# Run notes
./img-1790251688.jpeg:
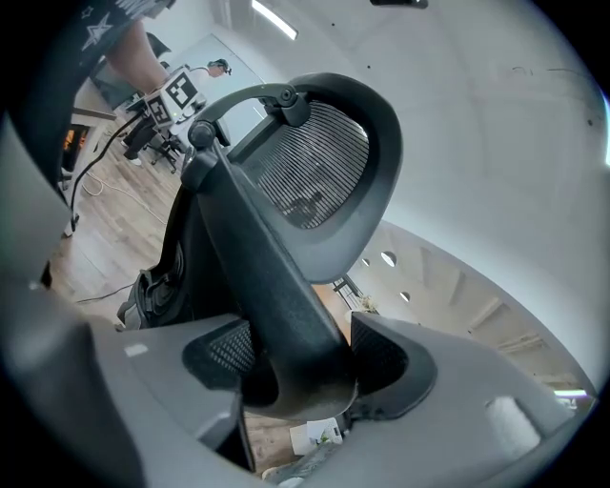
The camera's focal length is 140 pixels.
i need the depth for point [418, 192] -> 214 centimetres
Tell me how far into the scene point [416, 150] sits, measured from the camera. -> 207 centimetres
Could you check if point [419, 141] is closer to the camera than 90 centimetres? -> No
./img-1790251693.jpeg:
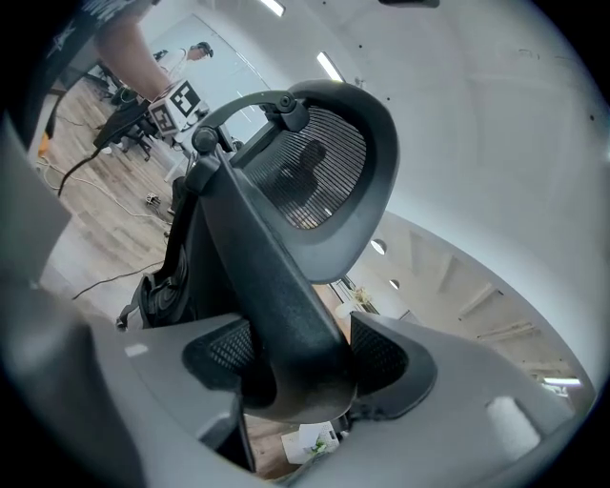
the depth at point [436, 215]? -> 144 centimetres
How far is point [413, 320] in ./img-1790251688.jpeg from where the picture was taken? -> 563 centimetres
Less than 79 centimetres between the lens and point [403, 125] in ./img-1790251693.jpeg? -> No
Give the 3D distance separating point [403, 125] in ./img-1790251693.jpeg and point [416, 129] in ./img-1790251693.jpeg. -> 24 centimetres
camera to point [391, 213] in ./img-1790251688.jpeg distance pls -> 230 centimetres
